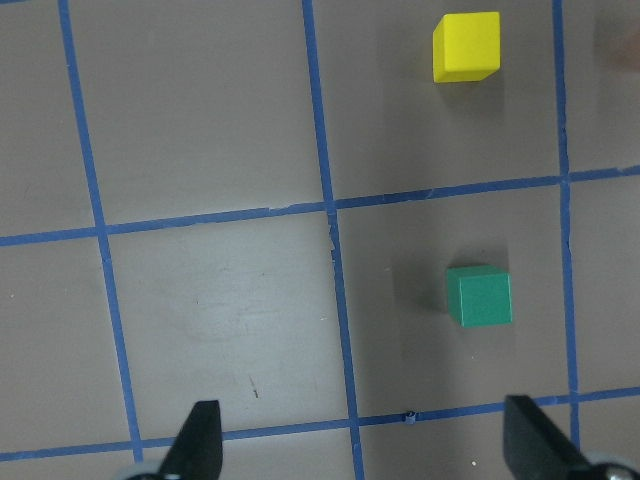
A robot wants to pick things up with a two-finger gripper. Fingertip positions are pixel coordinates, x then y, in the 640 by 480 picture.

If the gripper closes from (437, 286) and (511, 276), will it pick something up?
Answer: Yes

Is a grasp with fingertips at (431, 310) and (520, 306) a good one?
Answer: Yes

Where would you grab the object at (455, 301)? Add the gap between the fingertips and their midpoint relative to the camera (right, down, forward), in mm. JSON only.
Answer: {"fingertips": [[449, 327], [505, 261]], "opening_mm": 87, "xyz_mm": [155, 56, 469]}

